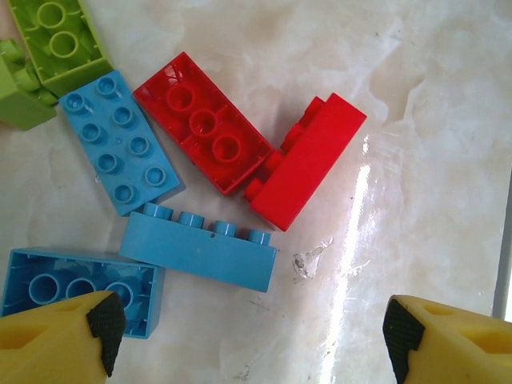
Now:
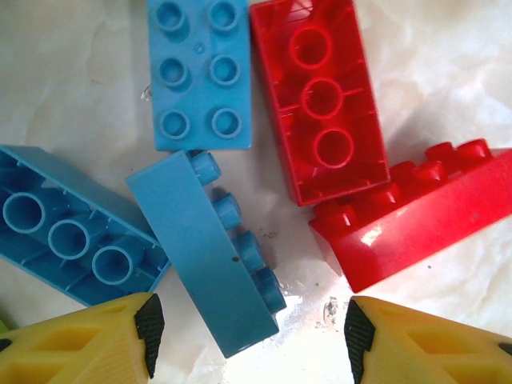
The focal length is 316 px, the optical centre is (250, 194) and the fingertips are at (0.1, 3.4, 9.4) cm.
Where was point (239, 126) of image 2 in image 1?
[164, 174]
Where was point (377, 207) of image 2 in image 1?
[271, 168]
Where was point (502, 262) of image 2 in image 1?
[401, 170]
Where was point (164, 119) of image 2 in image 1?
[115, 193]
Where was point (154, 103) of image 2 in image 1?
[105, 187]
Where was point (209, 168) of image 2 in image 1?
[162, 210]
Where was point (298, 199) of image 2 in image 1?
[221, 190]
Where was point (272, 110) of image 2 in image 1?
[179, 148]
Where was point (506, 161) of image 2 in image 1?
[335, 101]
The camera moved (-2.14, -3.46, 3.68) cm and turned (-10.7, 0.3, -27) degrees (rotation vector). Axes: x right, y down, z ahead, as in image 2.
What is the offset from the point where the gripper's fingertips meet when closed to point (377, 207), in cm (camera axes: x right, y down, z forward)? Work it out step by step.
Match in image 1: (271, 168)
Lens distortion: small
With the camera's turn undone = (271, 168) rotated by (10.7, -0.3, 27) degrees = (294, 122)
Disparity in y = 122 − 207 = -85 px
Pixels from centre = 122 − 194 = -72 px
Depth = (focal length × move down − pixels from centre × move ahead) / disparity = (316 × (-3.46) − (-72) × 3.68) / (-85) = (-1093.36 − (-264.96)) / (-85) = -828.4 / (-85) = 9.7 cm
Right of the camera = (x − centre x) × depth / focal length = (377 − 250) × 9.7 / 316 = 3.9 cm
Down from the camera = (y − centre y) × depth / focal length = (207 − 194) × 9.7 / 316 = 0.4 cm
From the fingertips = (right, down, depth) − fingertips = (3.9, 0.4, 9.7) − (0.1, 3.4, 9.4) = (3.8, -3.0, 0.3) cm
Between the fingers? no
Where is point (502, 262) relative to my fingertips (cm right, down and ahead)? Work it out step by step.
Match in image 1: (401, 170)
Lens distortion: small
With the camera's turn undone = (401, 170) rotated by (10.7, -0.3, 27) degrees = (409, 184)
Disparity in x = 409 − 502 = -93 px
Pixels from centre = 409 − 250 = 159 px
Depth = (focal length × move right − pixels from centre × move ahead) / disparity = (316 × (-2.14) − 159 × 3.68) / (-93) = (-676.24 − 585.12) / (-93) = -1261.36 / (-93) = 13.6 cm
Right of the camera ≈ 11.0 cm
Down from the camera ≈ 3.0 cm
From the fingertips = (right, down, depth) − fingertips = (11.0, 3.0, 13.6) − (0.1, 3.4, 9.4) = (10.9, -0.4, 4.2) cm
Between the fingers? no
